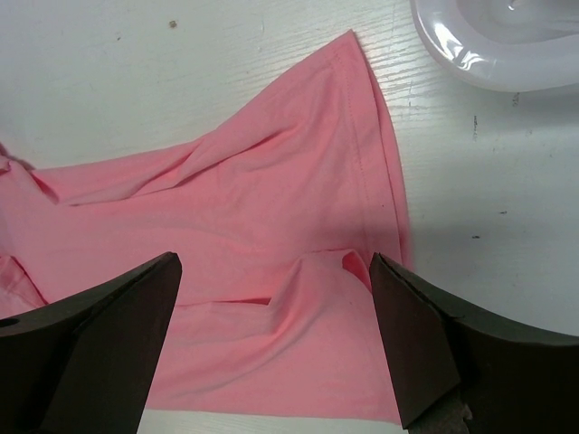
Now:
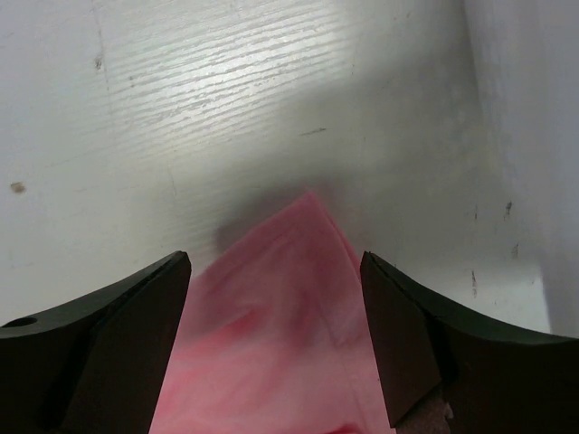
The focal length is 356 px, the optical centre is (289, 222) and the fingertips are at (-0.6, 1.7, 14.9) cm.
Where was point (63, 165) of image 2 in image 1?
[200, 10]
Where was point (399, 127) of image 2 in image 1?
out of view
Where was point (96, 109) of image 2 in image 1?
out of view
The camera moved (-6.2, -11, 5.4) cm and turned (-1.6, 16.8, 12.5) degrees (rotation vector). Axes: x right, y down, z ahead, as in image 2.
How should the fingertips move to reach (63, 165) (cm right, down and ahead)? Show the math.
Match in image 1: (200, 10)
Lens distortion: small
With the camera's turn undone = (200, 10) rotated by (1.6, -16.8, -12.5) degrees = (18, 3)
Disparity in y = 3 - 165 = -162 px
Pixels from centre = 3 - 222 = -219 px
Depth = (focal length · move down - pixels from centre · move ahead) / disparity = (356 · (-11) - (-219) · 5.4) / (-162) = (-3916 - (-1182.6)) / (-162) = -2733.4 / (-162) = 16.9 cm
Right of the camera ≈ -10.9 cm
Down from the camera ≈ -2.7 cm
Offset = (right, down, depth) - fingertips = (-10.9, -2.7, 16.9) - (-0.6, 1.7, 14.9) = (-10.3, -4.4, 2.0) cm
Would the fingertips close on that exact spot? no
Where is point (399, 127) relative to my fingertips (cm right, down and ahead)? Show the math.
Match in image 1: out of view, so can't triangulate
Estimated depth ≈ 15.4 cm
Right of the camera = (x - centre x) · depth / focal length = (399 - 289) · 15.4 / 356 = 4.8 cm
Down from the camera = (y - centre y) · depth / focal length = (127 - 222) · 15.4 / 356 = -4.1 cm
Offset = (right, down, depth) - fingertips = (4.8, -4.1, 15.4) - (-0.6, 1.7, 14.9) = (5.4, -5.8, 0.5) cm
Would the fingertips close on that exact spot? no
